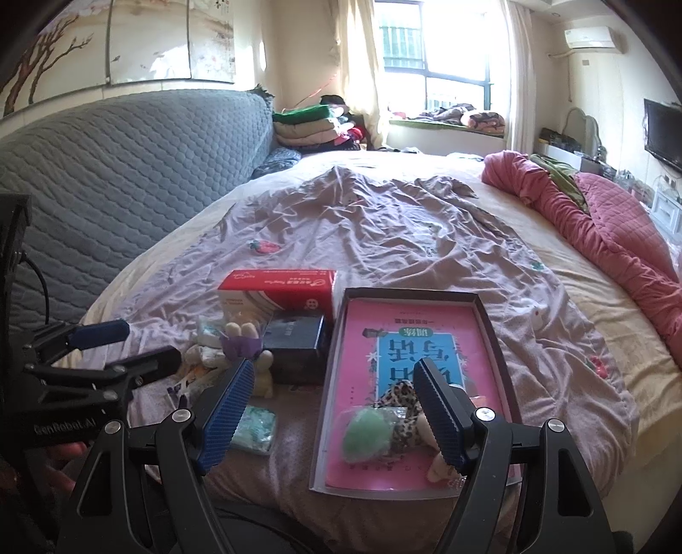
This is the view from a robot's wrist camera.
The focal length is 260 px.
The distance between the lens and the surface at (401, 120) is 2423 millimetres.
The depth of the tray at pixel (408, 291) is 413 millimetres.
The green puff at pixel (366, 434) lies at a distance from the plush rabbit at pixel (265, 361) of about 145 millimetres.
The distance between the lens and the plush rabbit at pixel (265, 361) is 296 millimetres.
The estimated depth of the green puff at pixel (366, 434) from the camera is 218 millimetres.
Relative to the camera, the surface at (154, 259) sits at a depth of 608 millimetres.
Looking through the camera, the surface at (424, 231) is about 648 millimetres away.
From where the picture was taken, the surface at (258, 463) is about 238 millimetres away.
